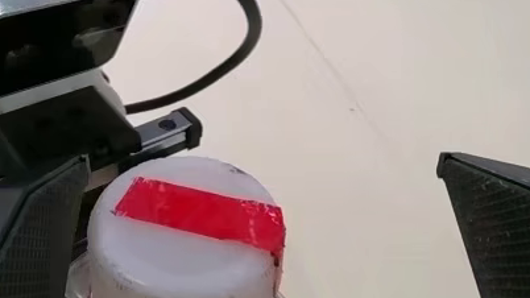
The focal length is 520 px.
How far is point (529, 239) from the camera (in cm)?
7.5
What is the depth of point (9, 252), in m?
0.07
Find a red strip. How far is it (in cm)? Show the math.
Pixel: (164, 203)
Edge pixels: (128, 188), (284, 237)
Apparent size = √((284 − 128)² + (237 − 188)²) = 164 px
Real size ≈ 3.2 cm
Depth = focal length × real size ÷ apparent size = 520 × 3.2 ÷ 164 = 10.1 cm
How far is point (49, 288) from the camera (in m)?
0.08
